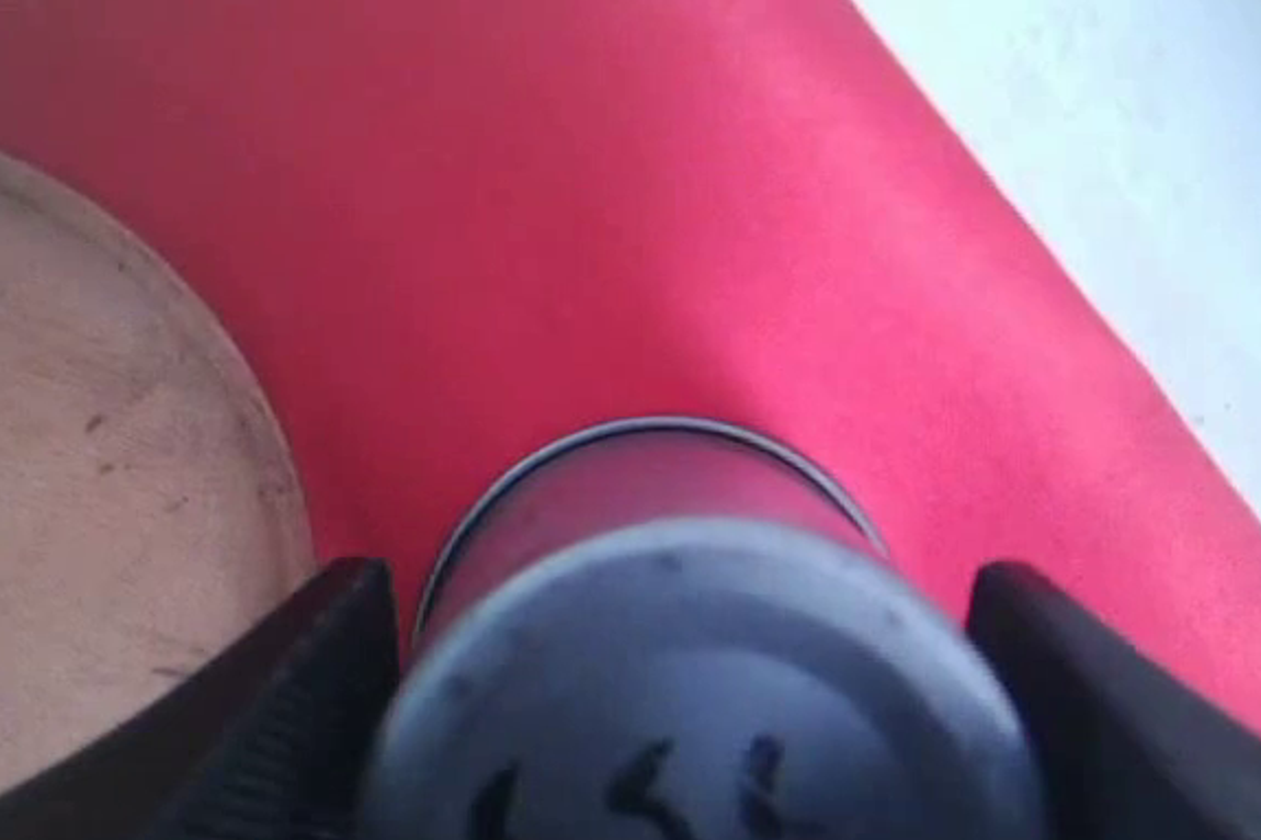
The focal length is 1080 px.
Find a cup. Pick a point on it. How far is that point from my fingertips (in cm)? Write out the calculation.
Where the fingertips would meet: at (689, 642), depth ≈ 12.0 cm
Cup: at (680, 689), depth ≈ 8.6 cm
Ahead = object depth − fingertip depth = 8.6 − 12.0 = -3.4 cm
Right of the fingertips ≈ -0.1 cm
Down from the fingertips ≈ -0.6 cm
Total distance = √(ahead² + right² + down²) = √((-3.4)² + (-0.1)² + (-0.6)²) = 3.5 cm
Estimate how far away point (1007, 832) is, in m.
0.069
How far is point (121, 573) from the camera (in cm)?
15.9
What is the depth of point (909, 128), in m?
0.172
